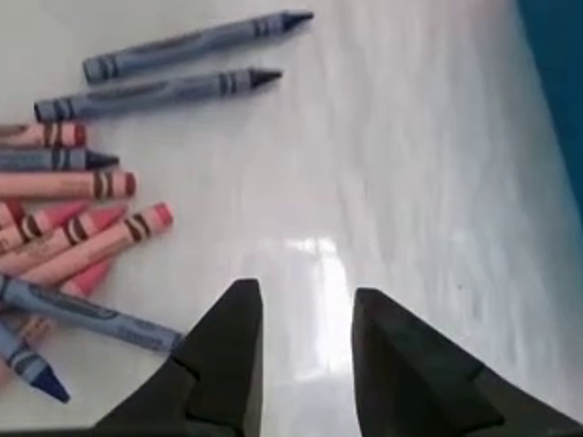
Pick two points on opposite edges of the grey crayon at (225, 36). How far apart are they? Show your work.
Real span: about 9.1 cm
Endpoints: (84, 73), (311, 14)
Span in the image = sqrt((311 - 84)^2 + (73 - 14)^2) = 235 px
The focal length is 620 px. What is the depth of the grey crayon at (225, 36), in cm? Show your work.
Depth = focal length * real span / span in the image = 620 * 9.1 / 235 = 24.0 cm
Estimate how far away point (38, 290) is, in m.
0.190
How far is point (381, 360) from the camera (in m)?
0.086
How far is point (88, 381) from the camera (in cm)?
19.4
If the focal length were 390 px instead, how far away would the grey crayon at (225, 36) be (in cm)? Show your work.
Depth = focal length * real span / span in the image = 390 * 9.1 / 235 = 15.1 cm
